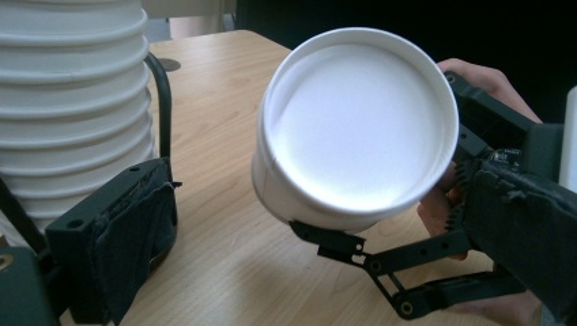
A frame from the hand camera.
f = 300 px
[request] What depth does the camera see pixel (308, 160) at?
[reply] about 4.6 in
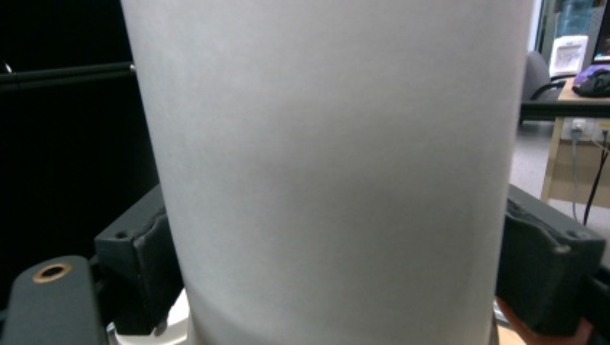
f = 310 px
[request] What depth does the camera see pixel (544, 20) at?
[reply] about 149.0 in
